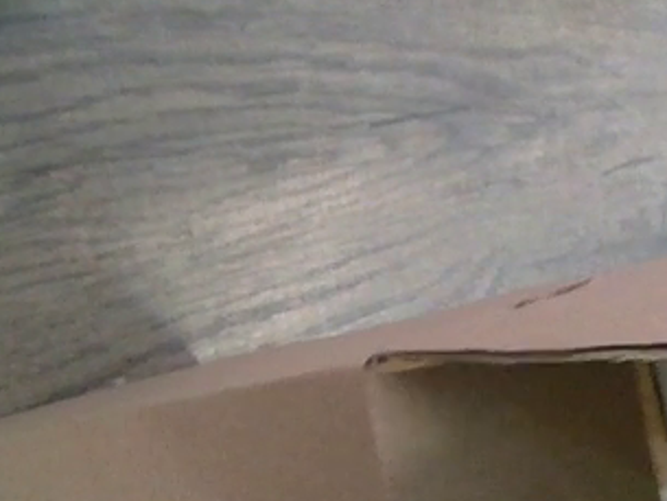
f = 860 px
Along the camera's viewing axis, the spot at pixel column 254, row 112 is 0.337 m out.
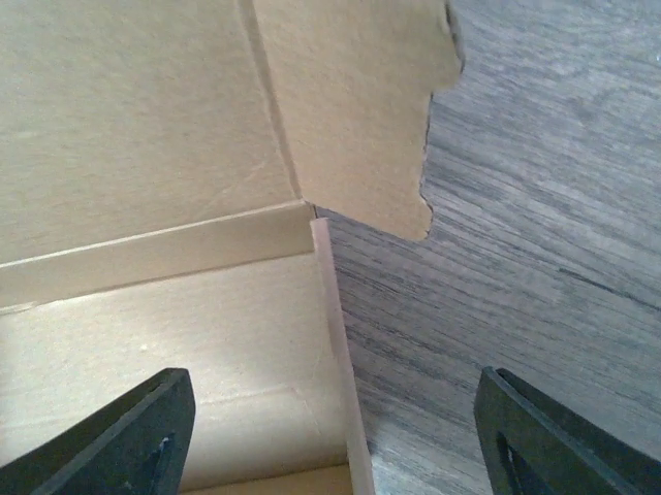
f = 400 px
Along the camera's viewing axis, the spot at pixel column 431, row 426 is 0.164 m out.
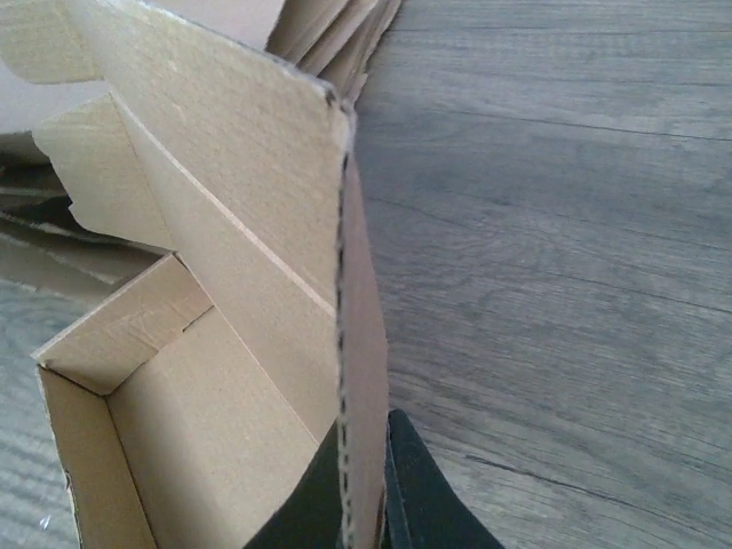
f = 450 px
Along the camera's viewing axis, the spot at pixel column 246, row 352 is 0.249 m out.
